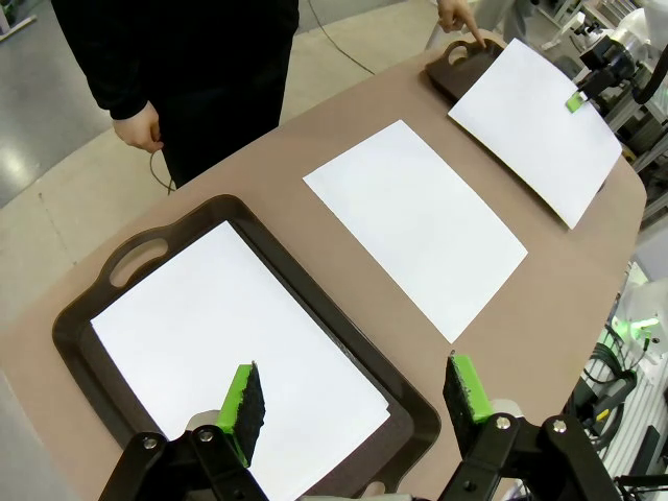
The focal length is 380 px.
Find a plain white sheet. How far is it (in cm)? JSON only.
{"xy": [436, 239], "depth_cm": 51.4}
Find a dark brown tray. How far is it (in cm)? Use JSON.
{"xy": [400, 443], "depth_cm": 40.5}
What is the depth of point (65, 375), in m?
0.345
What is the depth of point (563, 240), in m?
0.576
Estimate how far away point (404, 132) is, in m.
0.574
